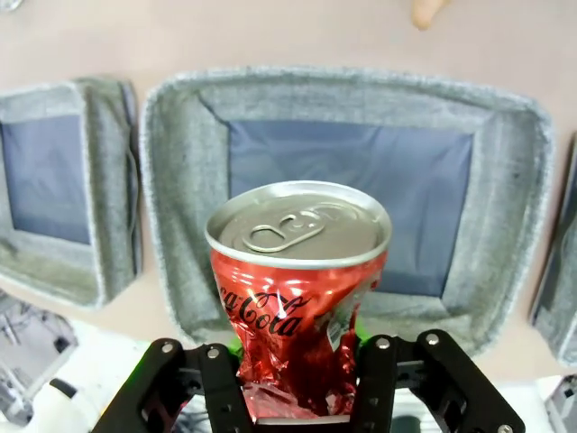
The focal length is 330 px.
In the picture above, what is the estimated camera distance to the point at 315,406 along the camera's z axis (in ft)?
0.35

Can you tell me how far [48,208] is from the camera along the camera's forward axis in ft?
1.13

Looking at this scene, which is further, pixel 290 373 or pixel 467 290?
pixel 467 290

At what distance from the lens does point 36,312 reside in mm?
1713

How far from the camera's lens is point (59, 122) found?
30.1 cm

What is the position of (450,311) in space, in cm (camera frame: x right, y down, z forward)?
(16.2, 8.6, 28.9)

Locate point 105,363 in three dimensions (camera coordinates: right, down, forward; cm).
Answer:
(-33.3, 25.7, 50.4)

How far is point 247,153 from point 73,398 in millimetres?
488

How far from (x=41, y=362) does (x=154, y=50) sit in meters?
2.66

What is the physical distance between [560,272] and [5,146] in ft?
2.23

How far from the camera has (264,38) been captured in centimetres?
25.1

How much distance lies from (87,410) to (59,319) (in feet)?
5.53

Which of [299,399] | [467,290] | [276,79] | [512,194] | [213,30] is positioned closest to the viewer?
[299,399]

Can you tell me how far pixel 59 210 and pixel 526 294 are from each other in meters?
0.56

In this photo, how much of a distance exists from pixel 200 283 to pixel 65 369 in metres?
0.41

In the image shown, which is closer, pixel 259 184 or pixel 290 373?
pixel 290 373

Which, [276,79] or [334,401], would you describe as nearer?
[334,401]

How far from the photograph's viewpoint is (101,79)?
27.2 cm

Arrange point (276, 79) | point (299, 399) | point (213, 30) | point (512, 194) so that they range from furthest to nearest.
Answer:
point (213, 30), point (512, 194), point (276, 79), point (299, 399)

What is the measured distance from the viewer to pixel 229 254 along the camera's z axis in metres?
0.11

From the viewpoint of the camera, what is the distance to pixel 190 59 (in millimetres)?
266

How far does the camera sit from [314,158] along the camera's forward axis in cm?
27.4

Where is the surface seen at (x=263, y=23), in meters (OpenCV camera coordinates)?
(-0.019, -0.172, 0.246)
